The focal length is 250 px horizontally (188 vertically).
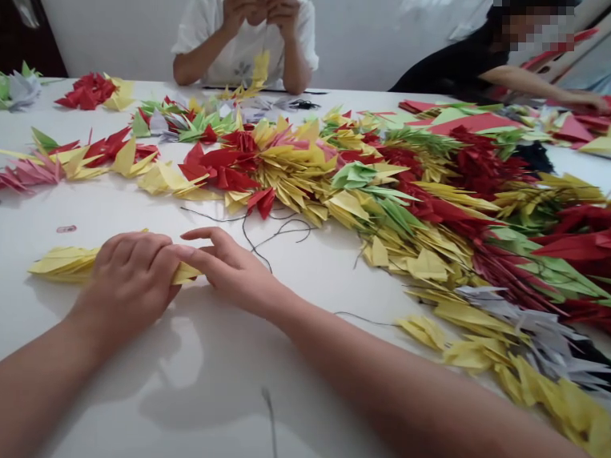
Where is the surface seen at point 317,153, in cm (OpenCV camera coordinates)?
(1.5, -15.1, 40.8)

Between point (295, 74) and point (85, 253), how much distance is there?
0.943m

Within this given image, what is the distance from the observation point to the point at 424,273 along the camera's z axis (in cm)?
34.9

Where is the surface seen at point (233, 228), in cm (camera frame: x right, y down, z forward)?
(-9.6, 0.0, 33.1)

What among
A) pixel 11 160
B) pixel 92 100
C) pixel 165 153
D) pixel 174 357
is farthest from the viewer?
pixel 92 100

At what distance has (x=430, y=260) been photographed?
1.173ft

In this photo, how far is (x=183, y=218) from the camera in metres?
0.312

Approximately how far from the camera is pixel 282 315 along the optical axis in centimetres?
19.7

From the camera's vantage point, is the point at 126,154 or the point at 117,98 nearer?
the point at 126,154

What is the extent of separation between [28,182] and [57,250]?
0.611ft

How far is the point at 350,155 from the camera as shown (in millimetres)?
471

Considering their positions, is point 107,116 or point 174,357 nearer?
point 174,357

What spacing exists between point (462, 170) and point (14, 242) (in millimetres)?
685

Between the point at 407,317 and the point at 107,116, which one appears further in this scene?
the point at 107,116

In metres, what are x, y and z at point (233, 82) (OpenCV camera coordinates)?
(-0.250, -0.705, 0.869)

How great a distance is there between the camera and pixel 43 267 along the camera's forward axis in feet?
0.610

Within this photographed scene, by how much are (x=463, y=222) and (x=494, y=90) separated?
4.662 feet

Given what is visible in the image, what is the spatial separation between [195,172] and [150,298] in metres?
0.268

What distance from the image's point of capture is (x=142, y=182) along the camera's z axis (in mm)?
325

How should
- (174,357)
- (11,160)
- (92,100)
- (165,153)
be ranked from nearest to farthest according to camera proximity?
(174,357) → (11,160) → (165,153) → (92,100)

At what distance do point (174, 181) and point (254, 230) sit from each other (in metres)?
0.152

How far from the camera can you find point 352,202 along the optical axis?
38.3cm

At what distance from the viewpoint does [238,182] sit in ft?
1.168
